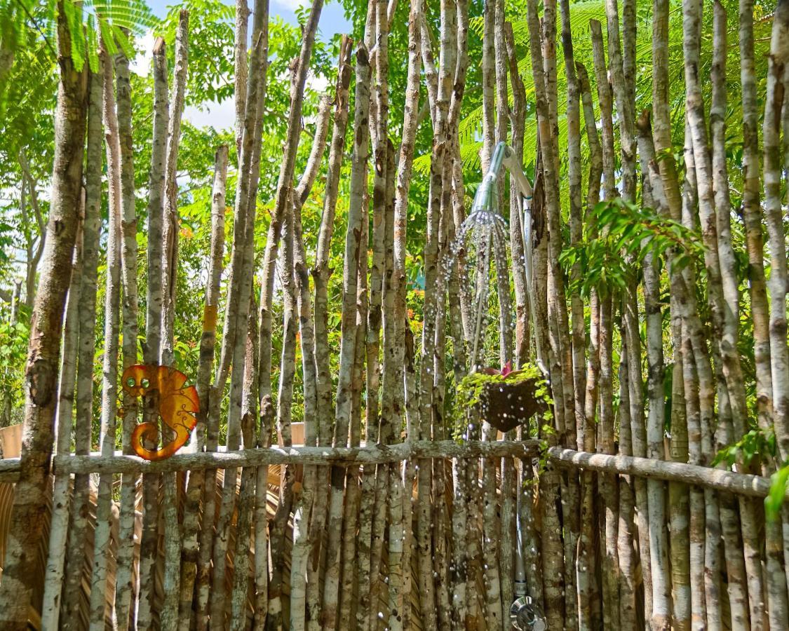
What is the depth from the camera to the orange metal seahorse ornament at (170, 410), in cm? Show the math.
Opposite edges: (156, 365), (156, 460)
Physical span parallel to the image plane ~ 23.2 cm
Apparent span = 460 - 365 = 95 px
Focal length ~ 720 px
Distance = focal length * physical span / apparent span = 720 * 23.2 / 95 = 175.8 cm
